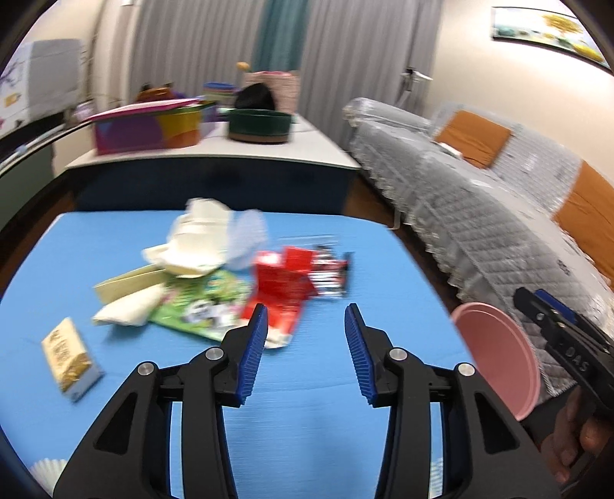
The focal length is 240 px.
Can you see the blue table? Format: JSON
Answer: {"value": true}
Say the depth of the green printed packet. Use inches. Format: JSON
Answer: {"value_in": 8.6}
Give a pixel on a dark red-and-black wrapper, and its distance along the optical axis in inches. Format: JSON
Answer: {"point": [332, 275], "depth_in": 11.2}
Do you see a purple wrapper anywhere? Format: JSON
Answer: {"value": false}
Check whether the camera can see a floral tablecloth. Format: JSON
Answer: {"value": false}
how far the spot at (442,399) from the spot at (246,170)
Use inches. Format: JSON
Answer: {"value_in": 14.8}
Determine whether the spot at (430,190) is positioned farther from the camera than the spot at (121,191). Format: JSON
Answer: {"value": true}
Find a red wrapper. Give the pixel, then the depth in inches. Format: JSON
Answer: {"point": [284, 284], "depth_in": 9.2}
